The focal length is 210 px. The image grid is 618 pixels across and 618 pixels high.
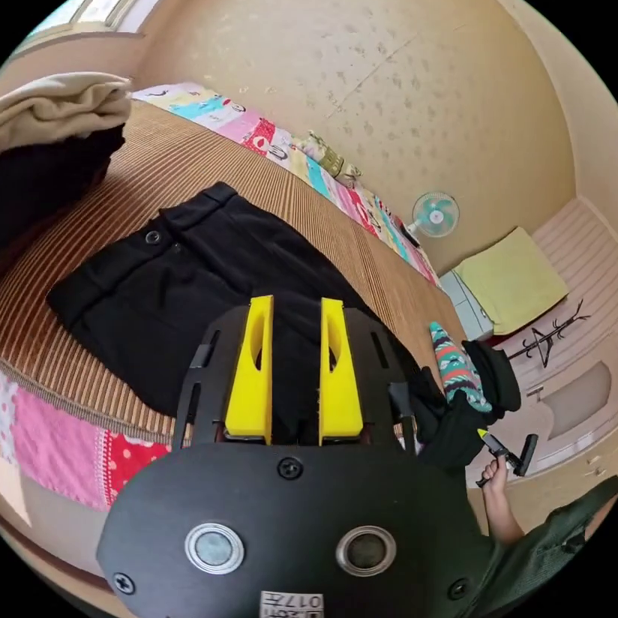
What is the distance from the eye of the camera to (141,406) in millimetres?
165

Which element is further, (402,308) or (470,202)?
(470,202)

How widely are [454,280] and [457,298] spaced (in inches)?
9.85

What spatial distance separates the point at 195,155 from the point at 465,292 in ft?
8.84

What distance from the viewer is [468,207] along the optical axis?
5.462 feet

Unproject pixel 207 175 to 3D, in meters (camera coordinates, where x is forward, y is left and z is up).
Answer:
(0.421, 0.248, 0.327)

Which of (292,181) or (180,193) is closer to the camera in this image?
(180,193)

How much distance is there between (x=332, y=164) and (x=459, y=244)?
6.010 ft

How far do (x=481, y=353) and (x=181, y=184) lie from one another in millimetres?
1271

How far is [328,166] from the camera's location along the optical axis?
1174mm

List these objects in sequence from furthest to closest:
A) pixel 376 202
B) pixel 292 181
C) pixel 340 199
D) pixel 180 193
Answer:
1. pixel 376 202
2. pixel 340 199
3. pixel 292 181
4. pixel 180 193

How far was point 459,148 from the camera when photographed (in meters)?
1.21

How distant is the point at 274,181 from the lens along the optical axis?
24.24 inches

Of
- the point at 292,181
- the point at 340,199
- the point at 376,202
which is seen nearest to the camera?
the point at 292,181

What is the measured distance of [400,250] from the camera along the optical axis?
3.948 feet

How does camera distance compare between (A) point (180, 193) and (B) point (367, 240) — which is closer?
(A) point (180, 193)

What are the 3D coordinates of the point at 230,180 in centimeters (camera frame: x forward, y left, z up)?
(47.0, 20.3, 33.7)

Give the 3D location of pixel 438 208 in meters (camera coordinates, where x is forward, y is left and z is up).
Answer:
(1.393, -1.037, 0.785)

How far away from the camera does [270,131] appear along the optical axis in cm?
97.5

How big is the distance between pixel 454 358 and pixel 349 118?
160.3 centimetres

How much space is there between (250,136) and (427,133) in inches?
54.72

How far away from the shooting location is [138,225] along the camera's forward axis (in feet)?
0.83

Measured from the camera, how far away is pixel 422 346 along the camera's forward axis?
0.71 meters
